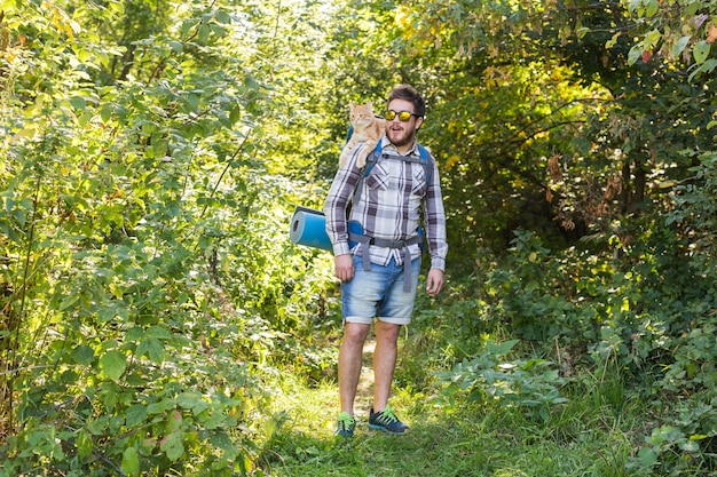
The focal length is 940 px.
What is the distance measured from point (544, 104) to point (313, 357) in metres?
3.64

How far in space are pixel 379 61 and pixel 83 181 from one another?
19.8 ft

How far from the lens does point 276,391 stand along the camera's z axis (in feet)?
18.8

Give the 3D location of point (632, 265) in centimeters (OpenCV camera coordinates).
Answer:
(196, 20, 675)

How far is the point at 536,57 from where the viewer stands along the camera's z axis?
7680 millimetres

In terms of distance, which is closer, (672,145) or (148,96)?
(148,96)

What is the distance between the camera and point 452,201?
9.42 m

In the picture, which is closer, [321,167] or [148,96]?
[148,96]

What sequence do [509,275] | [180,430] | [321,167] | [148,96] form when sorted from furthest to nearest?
[321,167]
[509,275]
[148,96]
[180,430]

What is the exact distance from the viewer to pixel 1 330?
4.80 metres

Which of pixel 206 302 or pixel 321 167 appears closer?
pixel 206 302

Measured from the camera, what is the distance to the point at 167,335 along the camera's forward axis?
3.82 metres

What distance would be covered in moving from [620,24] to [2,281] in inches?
179

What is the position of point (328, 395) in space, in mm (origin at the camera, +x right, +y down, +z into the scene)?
(-204, 1056, 6355)

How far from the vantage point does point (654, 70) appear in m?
6.68

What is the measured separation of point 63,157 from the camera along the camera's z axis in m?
4.38

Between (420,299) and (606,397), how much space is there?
3509 millimetres

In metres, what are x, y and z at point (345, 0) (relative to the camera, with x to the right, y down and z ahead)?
(-0.16, -2.93, 11.63)

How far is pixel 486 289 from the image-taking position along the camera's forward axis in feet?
25.3

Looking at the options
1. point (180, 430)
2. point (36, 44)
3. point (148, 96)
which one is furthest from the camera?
point (36, 44)

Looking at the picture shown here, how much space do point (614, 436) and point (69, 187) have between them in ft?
9.65

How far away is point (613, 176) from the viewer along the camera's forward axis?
7.23m

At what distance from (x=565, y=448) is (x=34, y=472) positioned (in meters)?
2.54
